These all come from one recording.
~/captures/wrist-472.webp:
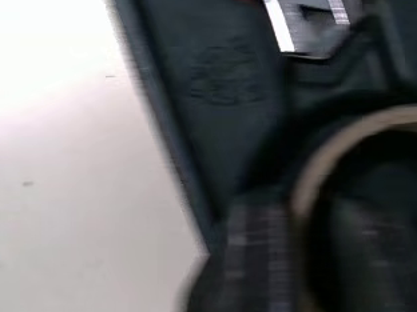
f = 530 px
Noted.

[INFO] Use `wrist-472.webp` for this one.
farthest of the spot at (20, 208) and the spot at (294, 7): The spot at (20, 208)
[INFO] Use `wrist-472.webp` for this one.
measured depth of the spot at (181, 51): 9.5 centimetres
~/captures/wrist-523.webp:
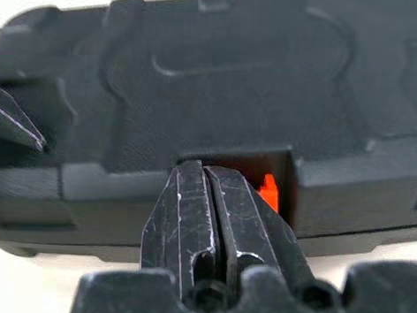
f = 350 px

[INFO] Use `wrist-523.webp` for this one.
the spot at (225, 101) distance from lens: 12.9 centimetres
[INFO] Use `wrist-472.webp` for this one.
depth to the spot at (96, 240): 12.2 centimetres
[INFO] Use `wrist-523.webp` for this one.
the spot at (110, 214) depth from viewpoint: 11.7 centimetres
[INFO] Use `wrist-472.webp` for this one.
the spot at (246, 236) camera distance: 8.8 centimetres
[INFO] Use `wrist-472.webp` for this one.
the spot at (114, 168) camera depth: 12.3 centimetres
